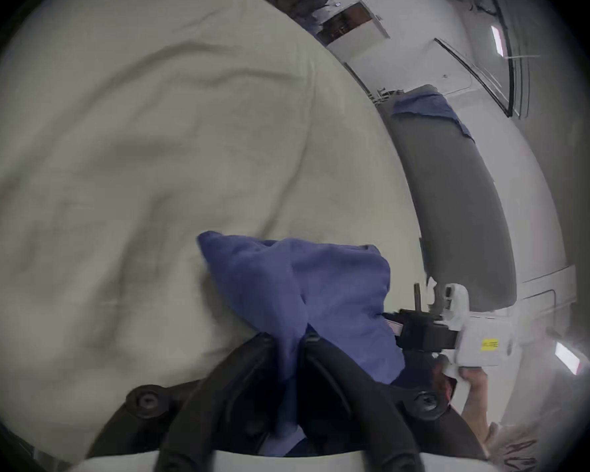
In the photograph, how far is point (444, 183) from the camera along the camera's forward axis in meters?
0.795

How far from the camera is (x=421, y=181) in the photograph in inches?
35.61

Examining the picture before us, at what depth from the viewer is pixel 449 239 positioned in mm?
754

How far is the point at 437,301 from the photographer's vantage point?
0.739m

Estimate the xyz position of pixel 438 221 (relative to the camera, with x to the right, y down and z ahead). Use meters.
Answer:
(0.751, -0.083, 0.810)

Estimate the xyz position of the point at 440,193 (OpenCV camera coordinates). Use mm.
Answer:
(781, -233, 813)

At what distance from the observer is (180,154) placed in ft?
0.361

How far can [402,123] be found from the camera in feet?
3.306

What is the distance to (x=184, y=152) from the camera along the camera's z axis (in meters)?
0.112

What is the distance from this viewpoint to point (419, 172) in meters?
0.917

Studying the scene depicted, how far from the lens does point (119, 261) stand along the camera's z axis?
0.074m

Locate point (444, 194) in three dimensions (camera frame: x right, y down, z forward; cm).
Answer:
(79.8, -22.4, 79.3)
